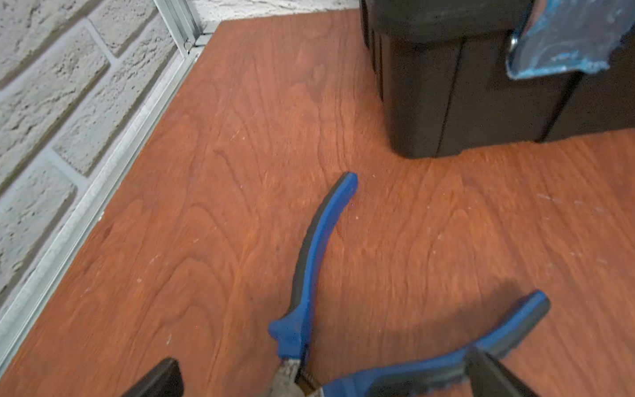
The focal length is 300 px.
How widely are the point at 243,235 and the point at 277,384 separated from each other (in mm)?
95

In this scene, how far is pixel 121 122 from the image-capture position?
0.343m

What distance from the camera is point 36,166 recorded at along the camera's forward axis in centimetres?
26.7

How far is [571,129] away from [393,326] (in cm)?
16.5

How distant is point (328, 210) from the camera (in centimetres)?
18.1

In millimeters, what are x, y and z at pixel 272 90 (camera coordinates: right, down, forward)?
(-44, -99, 288)

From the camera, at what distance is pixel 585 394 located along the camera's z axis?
12.5 centimetres

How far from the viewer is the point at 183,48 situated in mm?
414

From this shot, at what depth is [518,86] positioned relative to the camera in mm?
153

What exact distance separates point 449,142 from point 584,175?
3.31 inches

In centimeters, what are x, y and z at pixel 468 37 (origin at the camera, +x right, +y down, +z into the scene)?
(6.8, -6.7, 12.8)

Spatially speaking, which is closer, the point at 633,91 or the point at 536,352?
the point at 536,352

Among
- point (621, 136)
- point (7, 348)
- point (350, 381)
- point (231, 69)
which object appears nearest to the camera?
point (350, 381)

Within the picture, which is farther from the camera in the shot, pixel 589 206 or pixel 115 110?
pixel 115 110

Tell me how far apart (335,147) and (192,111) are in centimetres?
16.3

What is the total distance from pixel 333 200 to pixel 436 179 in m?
0.072

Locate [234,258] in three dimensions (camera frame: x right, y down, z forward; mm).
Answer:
(-53, 36, 194)

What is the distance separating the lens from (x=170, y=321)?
0.590ft

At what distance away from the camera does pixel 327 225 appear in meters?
0.180

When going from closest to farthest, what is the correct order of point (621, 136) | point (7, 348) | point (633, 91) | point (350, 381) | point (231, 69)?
point (350, 381) → point (633, 91) → point (621, 136) → point (7, 348) → point (231, 69)

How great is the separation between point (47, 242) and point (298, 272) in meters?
0.261

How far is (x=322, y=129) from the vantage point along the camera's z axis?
0.243 meters

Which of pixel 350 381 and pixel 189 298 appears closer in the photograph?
pixel 350 381
